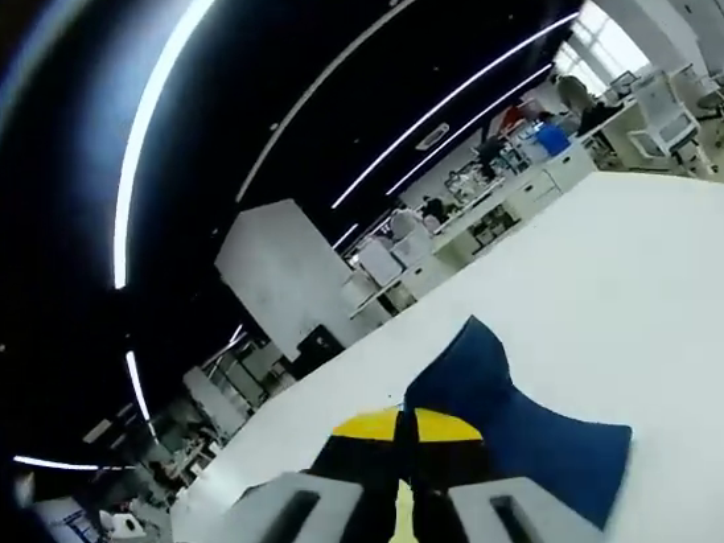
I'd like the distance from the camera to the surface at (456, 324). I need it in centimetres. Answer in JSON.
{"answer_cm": 58.3}
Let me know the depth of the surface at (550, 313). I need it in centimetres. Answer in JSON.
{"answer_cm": 32.6}
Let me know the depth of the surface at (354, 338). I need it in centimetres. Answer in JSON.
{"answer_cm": 297.8}
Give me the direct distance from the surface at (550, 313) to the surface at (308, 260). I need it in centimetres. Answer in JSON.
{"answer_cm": 312.4}
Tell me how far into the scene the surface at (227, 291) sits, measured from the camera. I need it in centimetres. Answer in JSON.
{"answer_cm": 366.8}
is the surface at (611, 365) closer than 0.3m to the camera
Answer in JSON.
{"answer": true}
